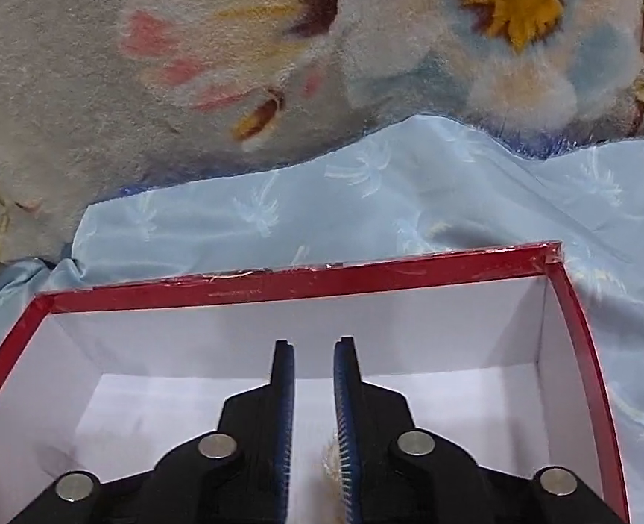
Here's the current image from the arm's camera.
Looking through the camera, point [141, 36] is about 26.6 cm away.
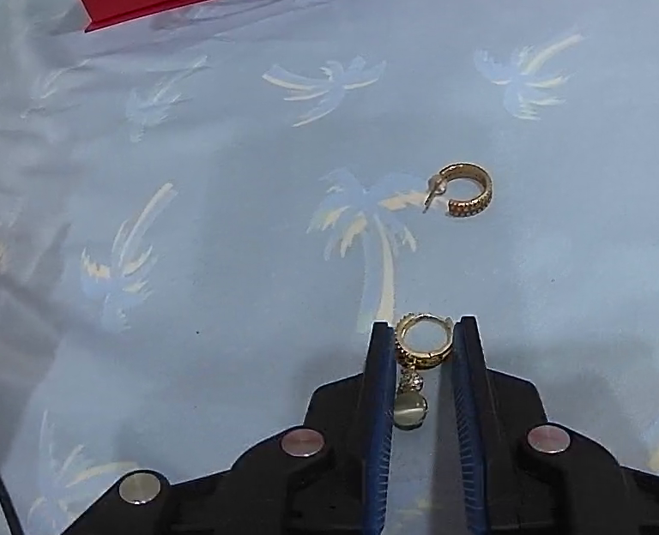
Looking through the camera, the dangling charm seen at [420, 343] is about 13.0 cm away.
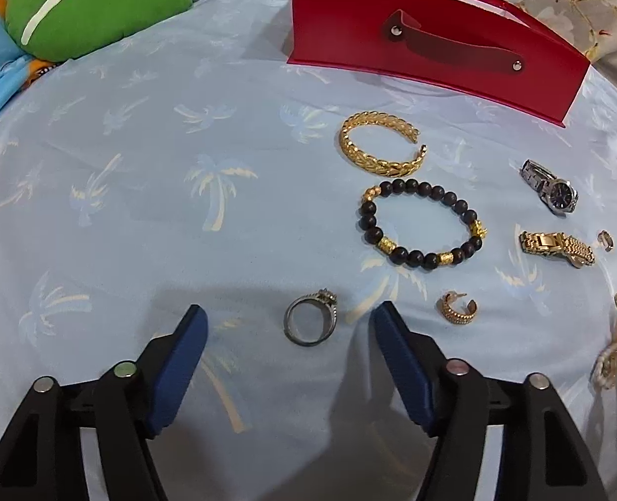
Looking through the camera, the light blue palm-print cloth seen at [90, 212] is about 14.9 cm away.
